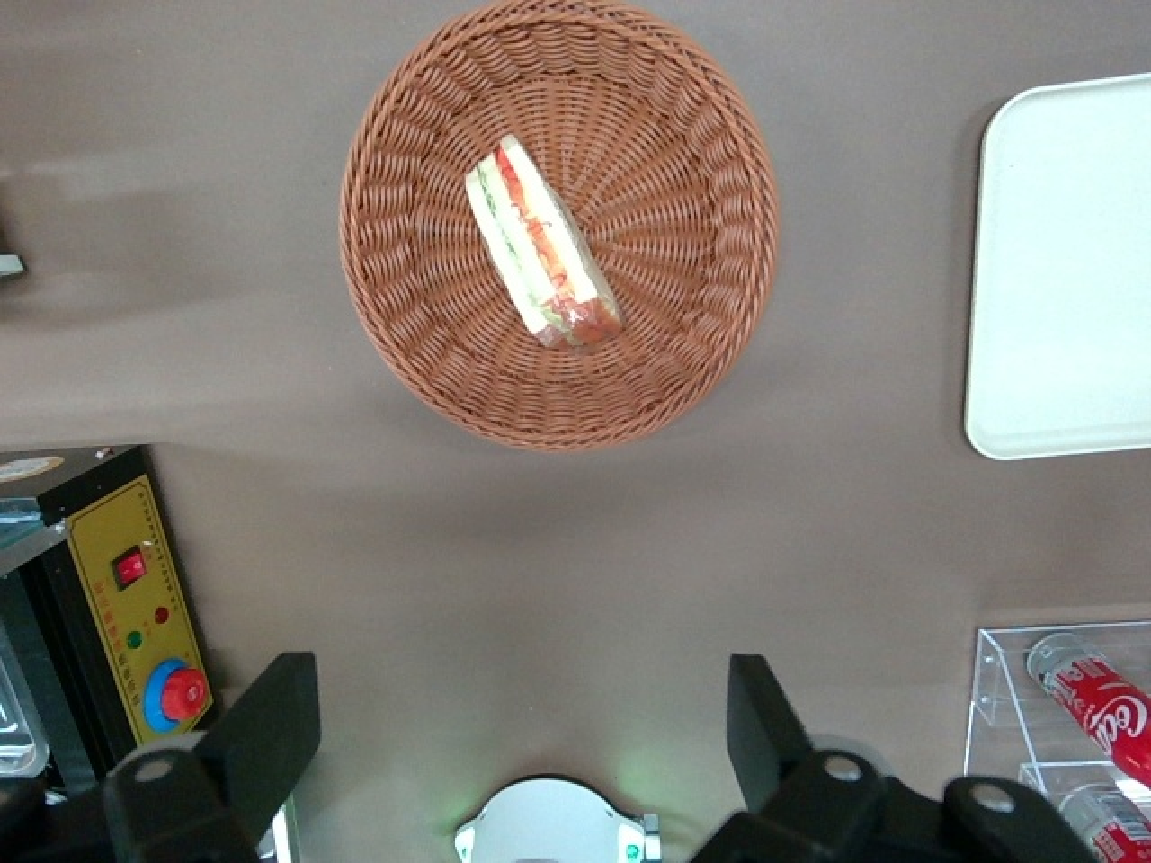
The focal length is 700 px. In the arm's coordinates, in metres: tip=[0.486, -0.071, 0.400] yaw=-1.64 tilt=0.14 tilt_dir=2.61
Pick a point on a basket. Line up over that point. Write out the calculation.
Basket: pixel (633, 124)
Where the gripper would land: (592, 366)
Offset right in the picture ~ 0.028 m
Offset up in the picture ~ 0.168 m
Picture right, in the arm's axes = (cos(yaw), sin(yaw)) = (cos(-1.64), sin(-1.64)) = (-0.069, -0.998)
Picture up, in the arm's axes = (-sin(yaw), cos(yaw)) = (0.998, -0.069)
Move = offset right * picture right + offset up * picture up = 0.028 * (-0.069, -0.998) + 0.168 * (0.998, -0.069) = (0.166, -0.040) m
Goal = tip + move = (0.486, -0.071) + (0.166, -0.040) = (0.652, -0.111) m
Length of the move = sqrt(0.166**2 + (-0.040)**2) = 0.171 m
Lined up to begin with (within 0.02 m)? 0.171 >= 0.02, so no
